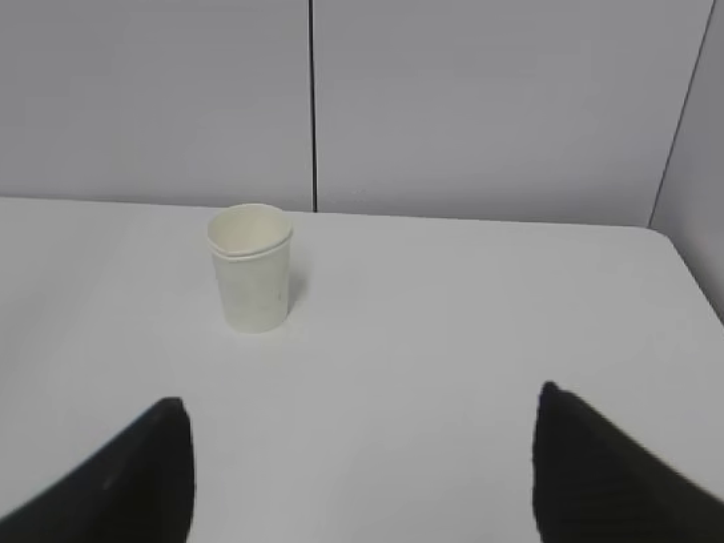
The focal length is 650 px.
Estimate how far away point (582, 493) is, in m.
0.10
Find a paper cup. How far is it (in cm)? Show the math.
Pixel: (250, 236)
Opposite edges: (250, 204), (250, 332)
Size in the image = 332 - 204 = 128 px
True size ~ 10.7 cm
Depth = focal length * true size / size in the image = 650 * 10.7 / 128 = 54.3 cm
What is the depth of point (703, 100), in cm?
64.0
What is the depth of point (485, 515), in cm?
40.7
